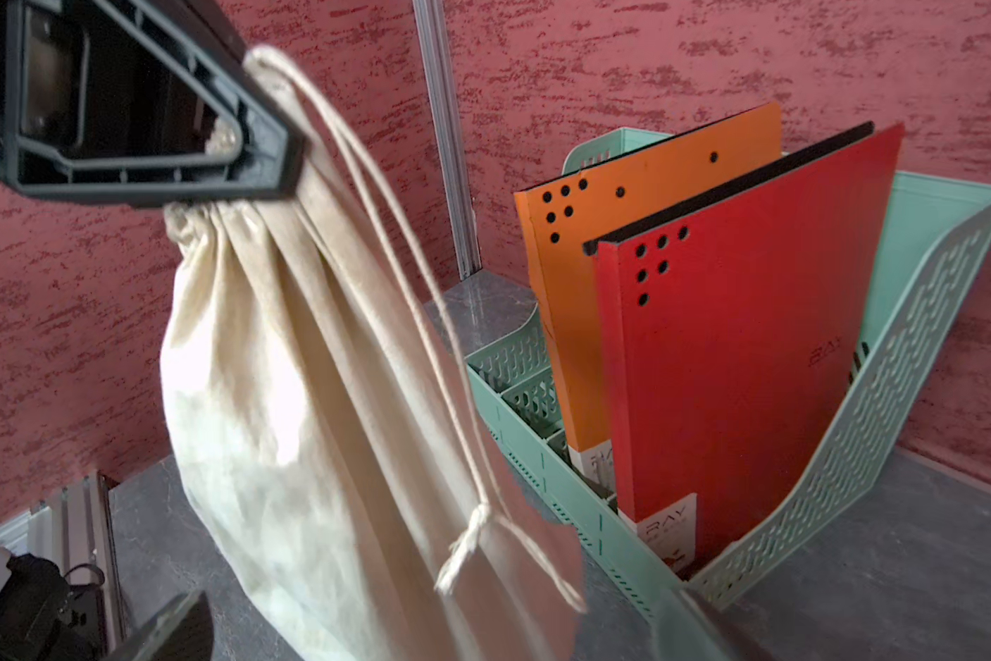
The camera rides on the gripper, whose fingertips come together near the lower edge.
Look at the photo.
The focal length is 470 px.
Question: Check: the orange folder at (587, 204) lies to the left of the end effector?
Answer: Nope.

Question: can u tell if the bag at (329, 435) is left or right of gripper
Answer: Left.

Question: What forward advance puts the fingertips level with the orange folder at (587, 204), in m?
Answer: 0.314 meters.

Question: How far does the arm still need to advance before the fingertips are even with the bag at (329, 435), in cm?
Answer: 4.1 centimeters.

